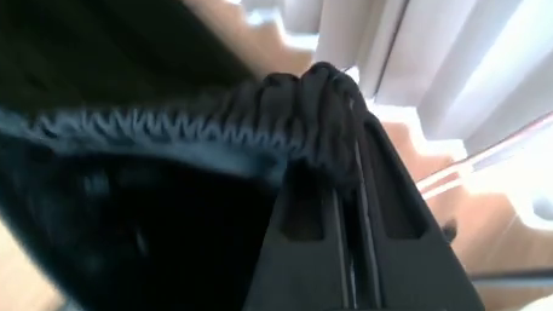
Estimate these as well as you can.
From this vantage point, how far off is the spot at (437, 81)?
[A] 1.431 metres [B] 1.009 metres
[B]
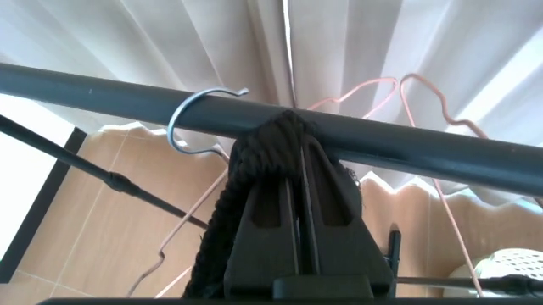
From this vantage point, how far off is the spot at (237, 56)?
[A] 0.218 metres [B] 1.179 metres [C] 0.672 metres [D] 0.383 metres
[C]
